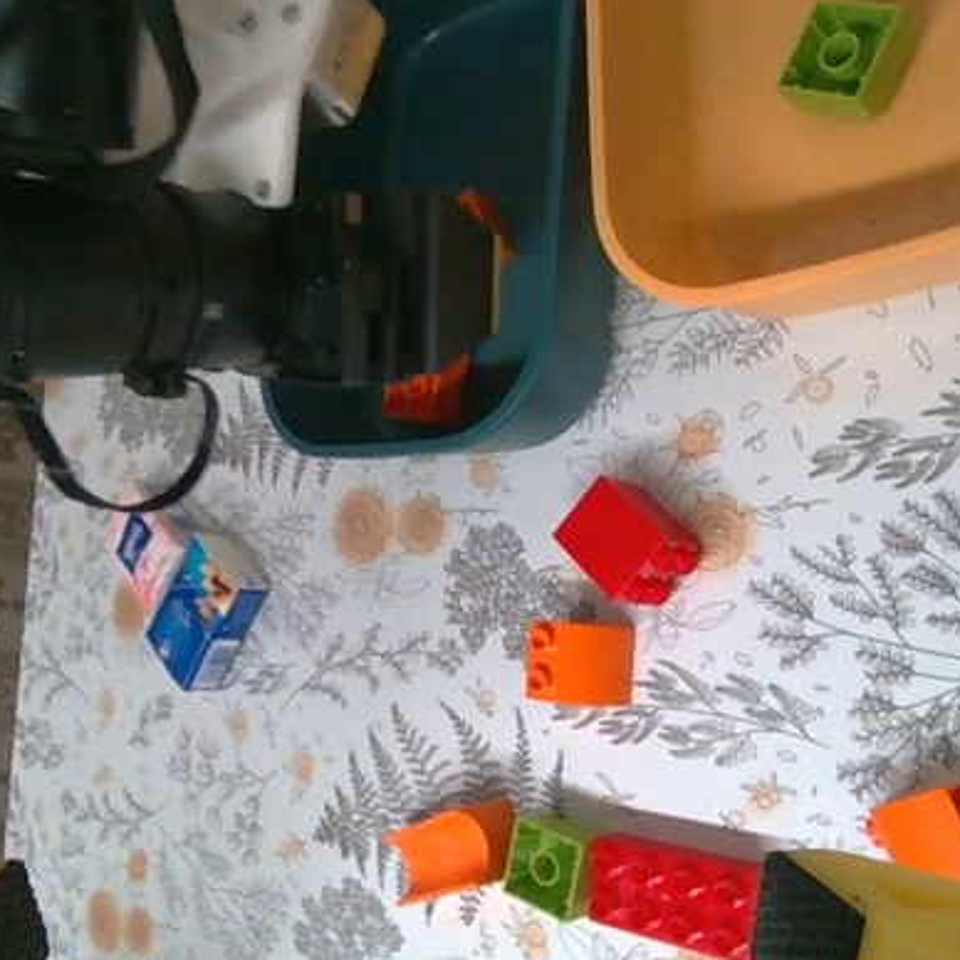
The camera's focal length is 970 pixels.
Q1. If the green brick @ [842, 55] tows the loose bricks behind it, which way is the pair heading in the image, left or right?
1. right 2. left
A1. 1.

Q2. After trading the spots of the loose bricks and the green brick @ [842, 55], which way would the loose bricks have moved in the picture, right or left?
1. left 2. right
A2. 2.

